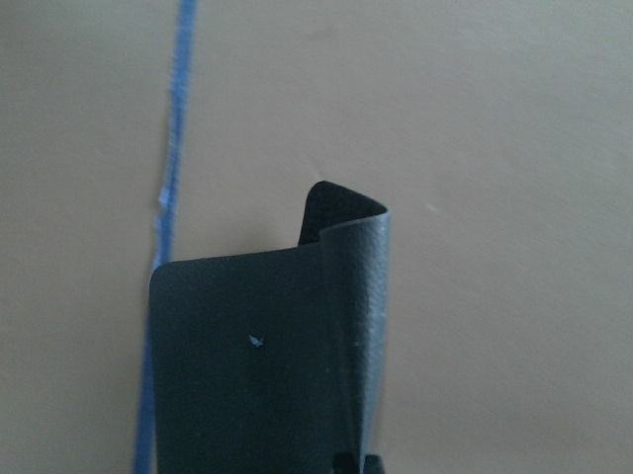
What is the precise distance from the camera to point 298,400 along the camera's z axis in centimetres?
14.9

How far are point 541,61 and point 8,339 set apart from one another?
290mm

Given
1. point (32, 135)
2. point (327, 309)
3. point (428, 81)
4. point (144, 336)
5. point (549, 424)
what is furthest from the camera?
point (32, 135)

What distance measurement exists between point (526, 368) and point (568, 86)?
0.11m

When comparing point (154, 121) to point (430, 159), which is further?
point (154, 121)

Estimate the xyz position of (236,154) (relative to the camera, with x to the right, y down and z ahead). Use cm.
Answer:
(-3.8, -3.8, 21.3)

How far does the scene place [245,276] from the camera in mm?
157

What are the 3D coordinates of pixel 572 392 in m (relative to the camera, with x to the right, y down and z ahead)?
(0.091, 0.057, 0.164)

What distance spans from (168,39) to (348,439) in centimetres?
20.3

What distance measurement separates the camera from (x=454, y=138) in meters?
0.18

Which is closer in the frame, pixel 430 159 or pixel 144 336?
pixel 430 159

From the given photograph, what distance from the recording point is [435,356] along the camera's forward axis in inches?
7.05

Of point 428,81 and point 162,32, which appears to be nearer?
point 428,81

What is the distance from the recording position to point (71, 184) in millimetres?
240

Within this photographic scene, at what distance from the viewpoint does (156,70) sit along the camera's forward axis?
0.23 metres

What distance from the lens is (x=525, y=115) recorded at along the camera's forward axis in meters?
0.18

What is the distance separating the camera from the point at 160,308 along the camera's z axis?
16.8cm

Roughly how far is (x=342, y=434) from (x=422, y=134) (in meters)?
0.12

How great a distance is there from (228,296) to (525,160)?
12.2 centimetres

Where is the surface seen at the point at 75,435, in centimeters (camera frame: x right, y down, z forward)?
(-12.0, 10.0, 22.7)

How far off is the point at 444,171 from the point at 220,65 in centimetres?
11.8

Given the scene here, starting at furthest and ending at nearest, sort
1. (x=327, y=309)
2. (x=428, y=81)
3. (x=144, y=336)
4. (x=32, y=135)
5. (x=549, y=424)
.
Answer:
1. (x=32, y=135)
2. (x=144, y=336)
3. (x=428, y=81)
4. (x=549, y=424)
5. (x=327, y=309)

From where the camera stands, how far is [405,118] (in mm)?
191
